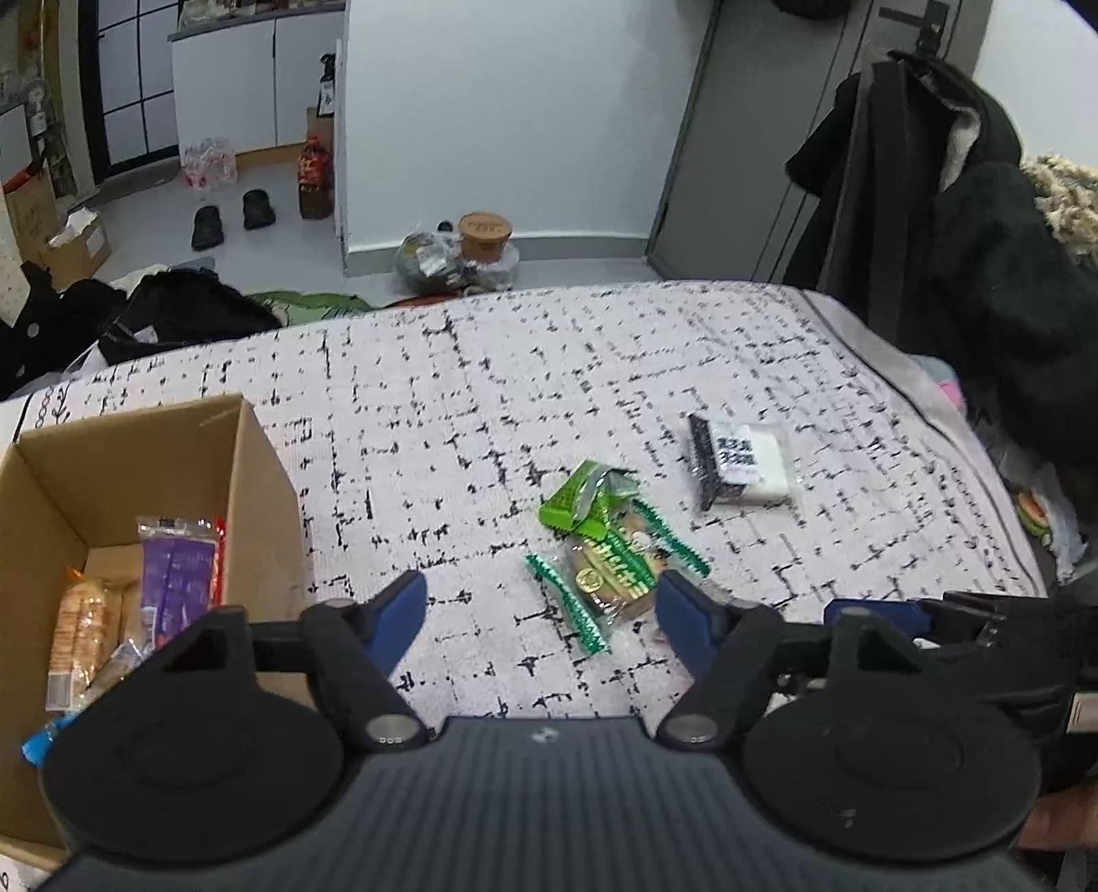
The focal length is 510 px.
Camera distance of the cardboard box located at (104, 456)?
18.9 cm

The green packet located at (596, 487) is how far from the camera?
28.1 cm

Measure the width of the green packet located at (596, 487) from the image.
4.6 cm

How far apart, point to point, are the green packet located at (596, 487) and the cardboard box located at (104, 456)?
27.0 cm

